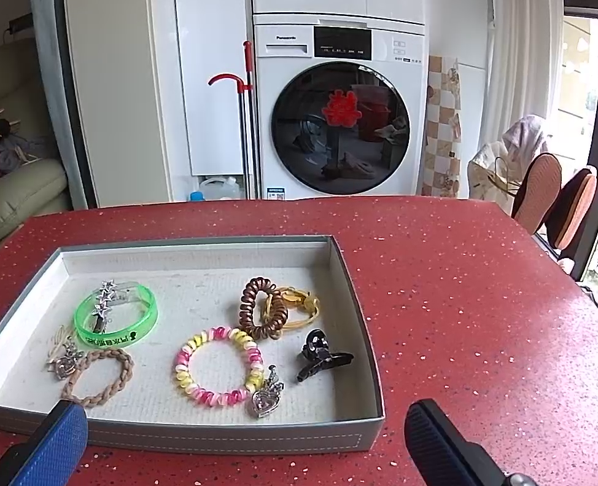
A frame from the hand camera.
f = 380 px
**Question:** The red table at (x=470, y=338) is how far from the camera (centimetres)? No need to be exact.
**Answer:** about 30 cm

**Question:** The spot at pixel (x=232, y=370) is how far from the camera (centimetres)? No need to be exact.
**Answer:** about 25 cm

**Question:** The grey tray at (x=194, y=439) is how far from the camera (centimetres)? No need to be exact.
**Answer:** about 18 cm

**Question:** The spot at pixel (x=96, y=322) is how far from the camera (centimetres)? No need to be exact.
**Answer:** about 27 cm

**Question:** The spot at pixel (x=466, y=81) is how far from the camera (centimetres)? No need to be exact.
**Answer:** about 135 cm

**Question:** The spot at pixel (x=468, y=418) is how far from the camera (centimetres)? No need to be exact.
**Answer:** about 22 cm

